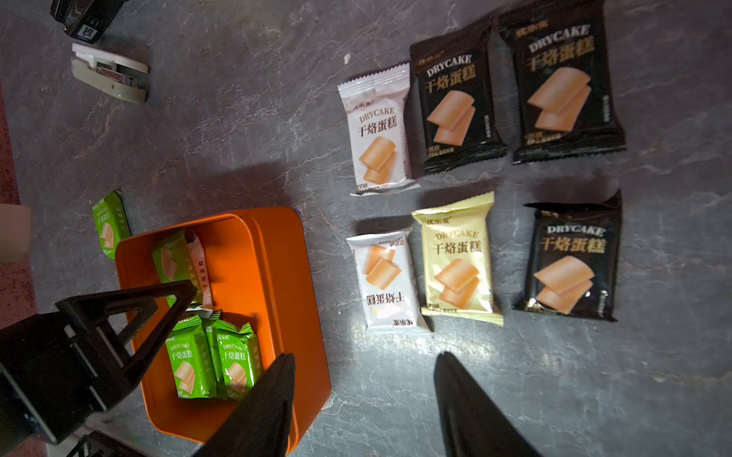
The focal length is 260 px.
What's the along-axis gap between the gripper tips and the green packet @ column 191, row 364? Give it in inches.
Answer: Still 4.6 in.
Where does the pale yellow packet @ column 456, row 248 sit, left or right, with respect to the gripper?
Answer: Looks like right.
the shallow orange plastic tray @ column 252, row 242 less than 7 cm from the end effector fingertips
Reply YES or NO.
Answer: NO
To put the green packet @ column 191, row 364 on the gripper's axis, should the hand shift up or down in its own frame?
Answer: Go down.
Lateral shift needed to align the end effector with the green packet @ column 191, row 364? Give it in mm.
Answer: 181 mm to the left, roughly.
